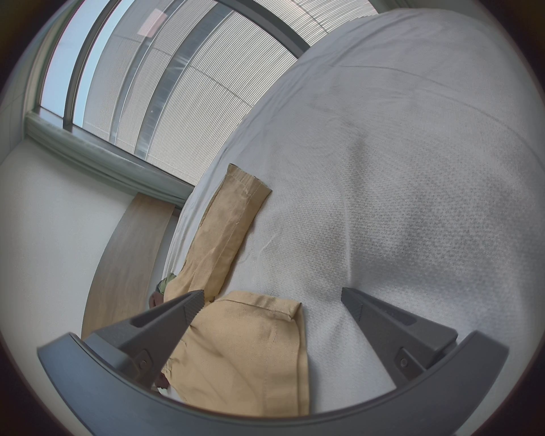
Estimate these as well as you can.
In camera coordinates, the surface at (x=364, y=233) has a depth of 78 mm.
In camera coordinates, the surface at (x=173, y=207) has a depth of 1263 mm.
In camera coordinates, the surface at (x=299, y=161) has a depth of 158 mm.
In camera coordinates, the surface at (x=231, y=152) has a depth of 490 mm.
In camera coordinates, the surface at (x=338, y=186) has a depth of 105 mm.
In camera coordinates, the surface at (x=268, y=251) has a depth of 140 mm.
